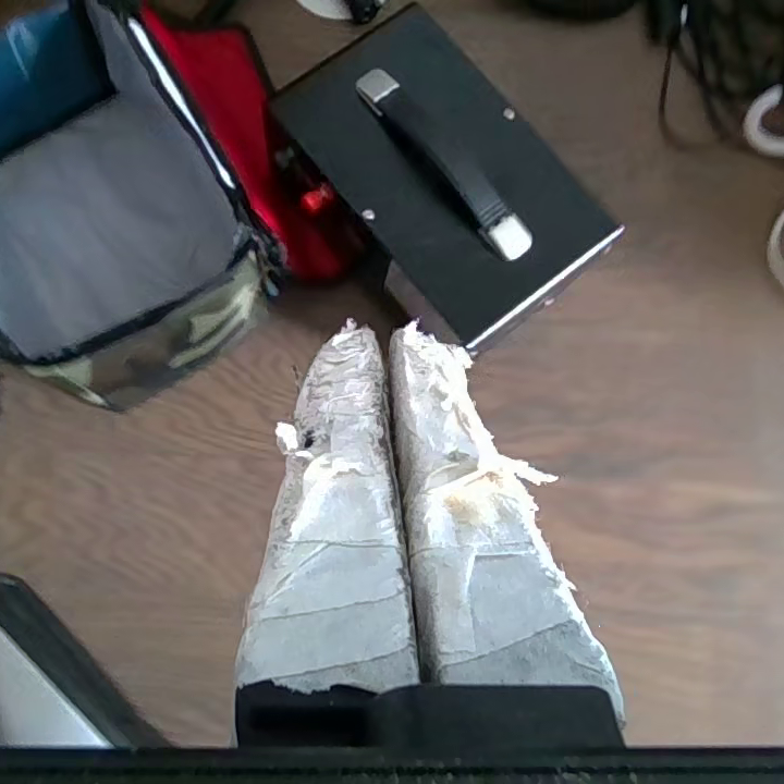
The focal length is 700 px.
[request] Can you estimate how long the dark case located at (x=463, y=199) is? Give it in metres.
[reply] 0.276 m
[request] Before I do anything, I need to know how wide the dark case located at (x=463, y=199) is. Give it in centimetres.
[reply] 16.9 cm
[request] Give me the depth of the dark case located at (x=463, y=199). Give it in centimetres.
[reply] 54.9 cm
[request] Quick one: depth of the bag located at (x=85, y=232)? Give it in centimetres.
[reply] 70.9 cm
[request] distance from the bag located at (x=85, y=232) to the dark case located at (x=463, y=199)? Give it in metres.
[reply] 0.386 m
